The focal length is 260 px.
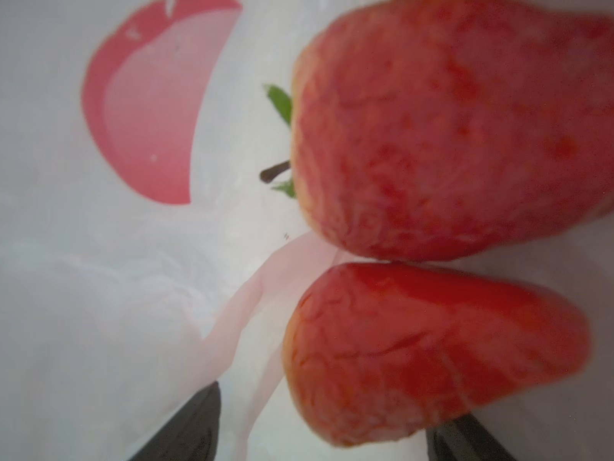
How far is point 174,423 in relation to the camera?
70 mm

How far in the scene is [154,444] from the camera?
63mm

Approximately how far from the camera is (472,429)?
0.234ft

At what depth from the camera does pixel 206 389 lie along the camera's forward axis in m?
0.09
